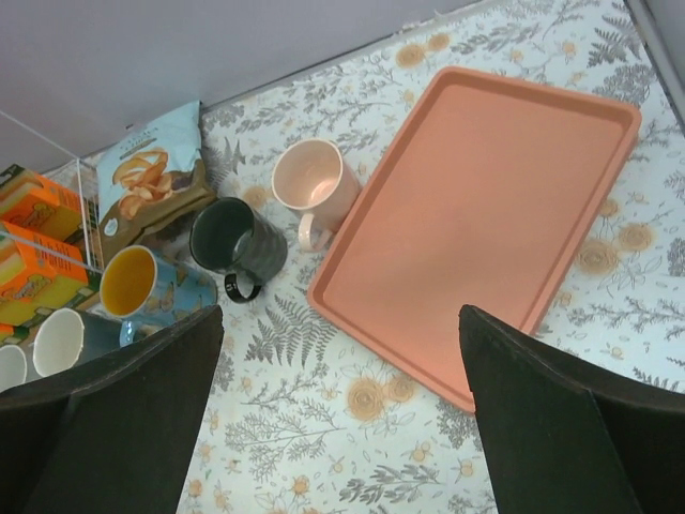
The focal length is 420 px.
Cutting the print down the middle and keeping only the left piece, would you still have most of the pink tray at (474, 213)? No
Suppose the pink cup exactly fills one box and the pink tray at (474, 213) exactly fills another. Which box holds the pink tray at (474, 213), the bigger box or the smaller box? The bigger box
If someone subtracted the length of the pink cup from the length of the pink tray at (474, 213) and got a positive number, did they make an error? No
